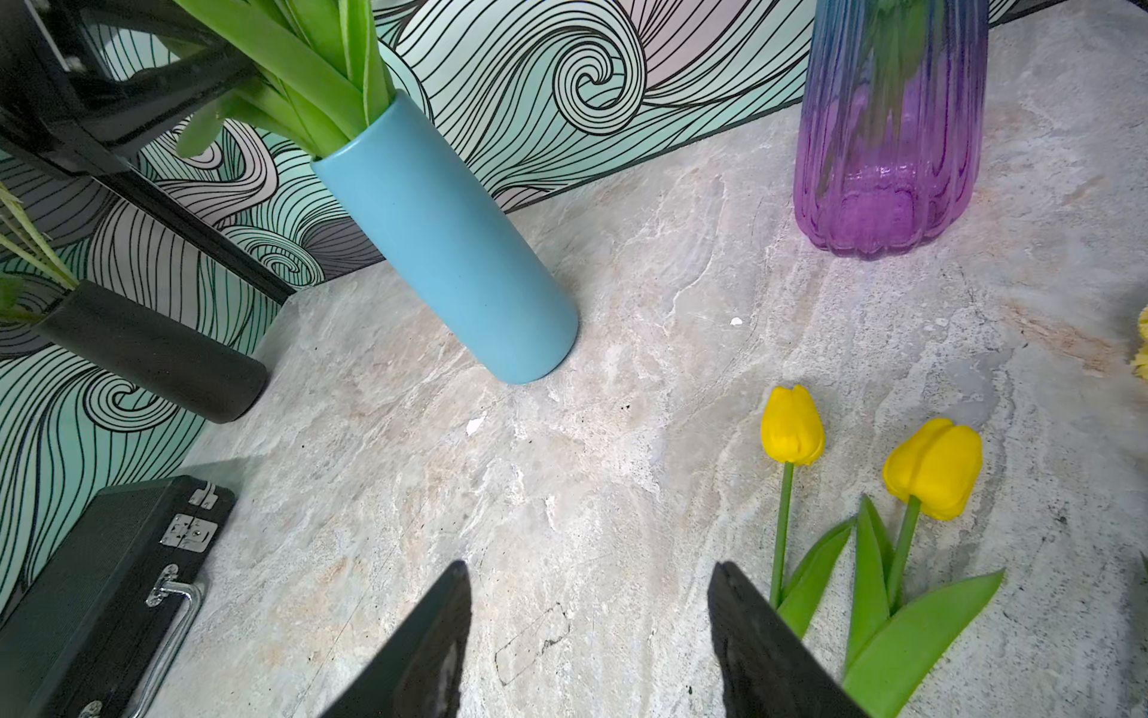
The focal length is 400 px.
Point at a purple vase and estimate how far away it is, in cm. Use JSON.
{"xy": [898, 58], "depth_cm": 21.1}
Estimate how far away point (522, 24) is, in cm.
44.2
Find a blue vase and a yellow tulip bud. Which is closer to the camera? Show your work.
Blue vase: pixel (396, 178), depth ≈ 24.1 cm
Yellow tulip bud: pixel (934, 465), depth ≈ 19.3 cm
Comparison: 19.3 < 24.1
Closer: yellow tulip bud
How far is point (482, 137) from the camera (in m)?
0.544
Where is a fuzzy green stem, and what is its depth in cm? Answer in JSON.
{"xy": [787, 474], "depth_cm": 23.3}
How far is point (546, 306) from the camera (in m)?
0.345
